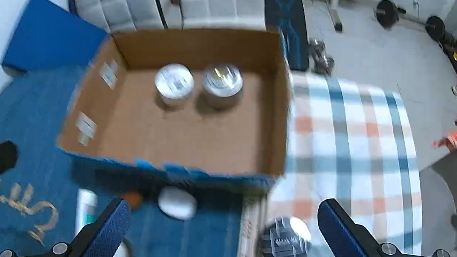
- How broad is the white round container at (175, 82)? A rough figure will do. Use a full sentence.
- Side to side, the width of the white round container at (175, 82) is about 68 millimetres.
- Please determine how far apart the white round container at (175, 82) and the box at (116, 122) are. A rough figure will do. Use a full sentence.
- From the white round container at (175, 82) to the box at (116, 122) it is 143 millimetres.
